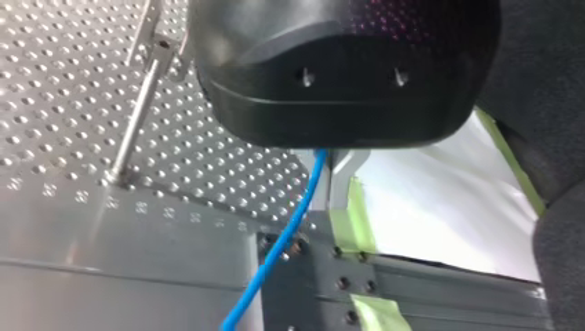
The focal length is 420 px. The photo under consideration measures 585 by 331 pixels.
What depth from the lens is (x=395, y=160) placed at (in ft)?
1.764

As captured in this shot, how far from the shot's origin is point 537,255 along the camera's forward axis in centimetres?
58.2

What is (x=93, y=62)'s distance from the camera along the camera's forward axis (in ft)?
1.215

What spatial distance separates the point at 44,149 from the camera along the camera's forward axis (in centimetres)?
30.1

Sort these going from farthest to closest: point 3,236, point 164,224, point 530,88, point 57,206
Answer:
point 530,88 → point 164,224 → point 57,206 → point 3,236

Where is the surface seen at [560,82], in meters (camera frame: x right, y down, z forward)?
(0.460, -0.169, 0.733)

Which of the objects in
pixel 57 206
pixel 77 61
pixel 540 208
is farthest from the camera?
pixel 540 208

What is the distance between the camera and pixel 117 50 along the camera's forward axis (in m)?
0.396

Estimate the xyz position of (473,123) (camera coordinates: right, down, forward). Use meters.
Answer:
(0.328, -0.102, 0.780)

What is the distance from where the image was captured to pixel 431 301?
0.421 meters

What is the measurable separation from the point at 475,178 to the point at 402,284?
0.300 metres

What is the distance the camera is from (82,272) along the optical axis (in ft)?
0.855

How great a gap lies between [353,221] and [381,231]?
36 mm

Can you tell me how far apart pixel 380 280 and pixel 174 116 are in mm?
246

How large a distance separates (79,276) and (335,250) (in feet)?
0.687

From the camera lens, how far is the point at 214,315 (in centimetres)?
28.8

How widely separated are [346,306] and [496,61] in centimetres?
63.4

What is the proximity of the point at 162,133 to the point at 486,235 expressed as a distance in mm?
424

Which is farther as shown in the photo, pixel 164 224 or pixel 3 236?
pixel 164 224

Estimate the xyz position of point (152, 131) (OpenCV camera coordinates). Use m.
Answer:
(-0.123, -0.040, 0.357)

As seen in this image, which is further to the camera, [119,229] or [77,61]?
[77,61]

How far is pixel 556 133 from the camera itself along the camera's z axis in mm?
772

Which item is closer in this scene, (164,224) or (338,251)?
(164,224)
